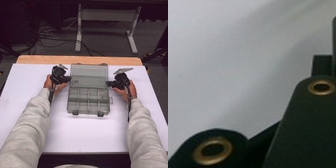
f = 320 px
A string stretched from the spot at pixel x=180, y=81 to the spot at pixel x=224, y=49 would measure 19 mm.
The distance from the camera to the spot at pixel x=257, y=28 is 127 mm.
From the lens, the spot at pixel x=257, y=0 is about 132 mm away.
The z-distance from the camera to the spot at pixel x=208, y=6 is 134 mm.
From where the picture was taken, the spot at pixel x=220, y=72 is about 123 mm away.
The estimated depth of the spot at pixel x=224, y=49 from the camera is 126 mm.
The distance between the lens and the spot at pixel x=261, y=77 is 120 mm.
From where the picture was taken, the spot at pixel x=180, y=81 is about 124 mm away.
